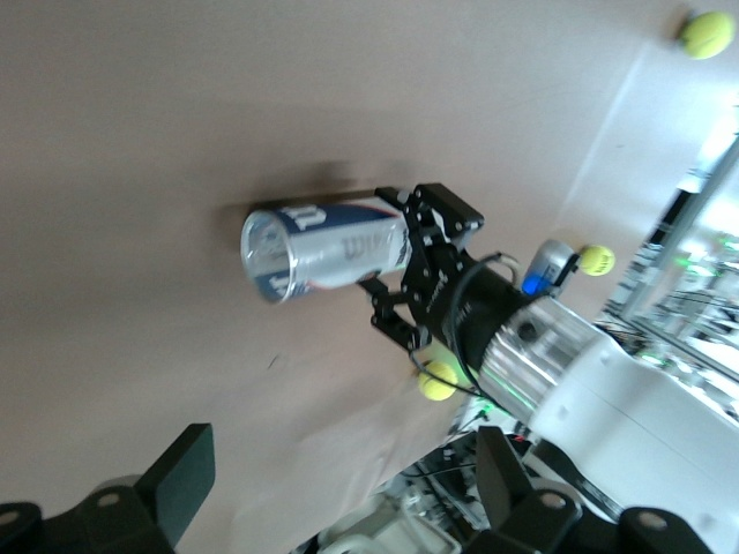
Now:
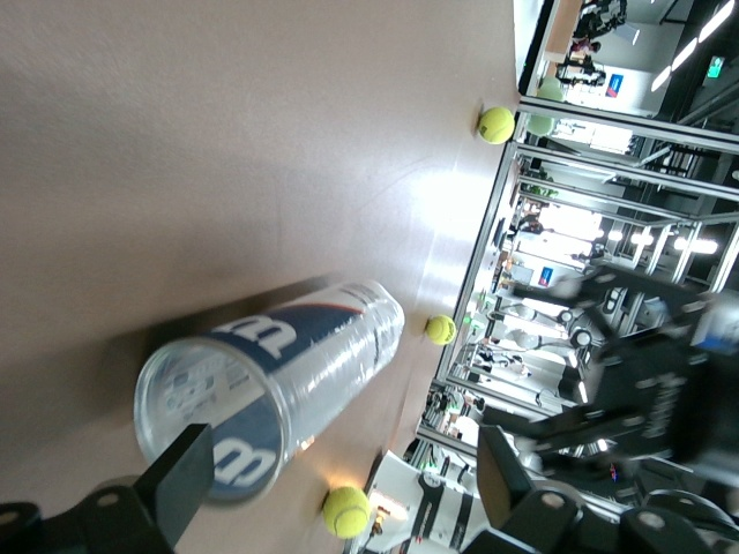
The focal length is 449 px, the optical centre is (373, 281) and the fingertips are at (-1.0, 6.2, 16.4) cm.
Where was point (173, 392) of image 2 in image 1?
[266, 243]
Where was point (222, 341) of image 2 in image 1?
[277, 215]
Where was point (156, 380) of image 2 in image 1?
[254, 233]
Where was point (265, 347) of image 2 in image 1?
[297, 223]
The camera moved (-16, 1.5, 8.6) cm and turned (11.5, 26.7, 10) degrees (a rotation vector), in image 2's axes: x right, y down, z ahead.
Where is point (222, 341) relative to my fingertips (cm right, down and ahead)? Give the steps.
In image 1: (277, 215)
Lens distortion: small
With the camera's turn undone = (277, 215) rotated by (-11.5, -26.7, -10) degrees = (10, 346)
Parallax in x = 10 − 222 = -212 px
Pixels from centre = 10 − 373 = -363 px
Depth = (focal length × move right − pixels from centre × move ahead) / parallax = (449 × (-16) − (-363) × 8.6) / (-212) = (-7184 − (-3121.8)) / (-212) = -4062.2 / (-212) = 19.2 cm
Right of the camera = (x − centre x) × depth / focal length = (222 − 373) × 19.2 / 449 = -6.5 cm
Down from the camera = (y − centre y) × depth / focal length = (341 − 281) × 19.2 / 449 = 2.6 cm
From the fingertips = (right, down, depth) − fingertips = (-6.5, 2.6, 19.2) − (-1.0, 6.2, 16.4) = (-5.5, -3.6, 2.8) cm
If I closed now, would that point be between the fingertips? no
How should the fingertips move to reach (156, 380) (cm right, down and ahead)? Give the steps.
In image 1: (254, 233)
Lens distortion: small
With the camera's turn undone = (254, 233) rotated by (-11.5, -26.7, -10) degrees = (-26, 374)
Parallax in x = -26 − 156 = -182 px
Pixels from centre = -26 − 373 = -399 px
Depth = (focal length × move right − pixels from centre × move ahead) / parallax = (449 × (-16) − (-399) × 8.6) / (-182) = (-7184 − (-3431.4)) / (-182) = -3752.6 / (-182) = 20.6 cm
Right of the camera = (x − centre x) × depth / focal length = (156 − 373) × 20.6 / 449 = -10.0 cm
Down from the camera = (y − centre y) × depth / focal length = (380 − 281) × 20.6 / 449 = 4.5 cm
From the fingertips = (right, down, depth) − fingertips = (-10.0, 4.5, 20.6) − (-1.0, 6.2, 16.4) = (-9.0, -1.7, 4.2) cm
If I closed now, would that point be between the fingertips? no
